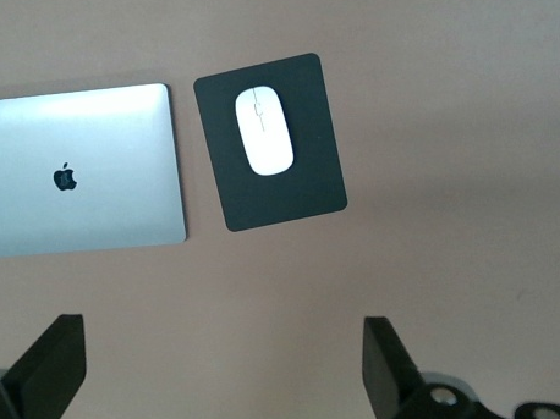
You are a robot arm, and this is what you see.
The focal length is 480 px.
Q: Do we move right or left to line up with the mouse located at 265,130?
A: Right.
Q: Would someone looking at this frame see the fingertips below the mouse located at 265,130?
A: Yes.
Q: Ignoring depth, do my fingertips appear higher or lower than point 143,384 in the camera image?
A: Higher.
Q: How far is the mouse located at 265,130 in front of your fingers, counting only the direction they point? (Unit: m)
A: About 0.436 m.
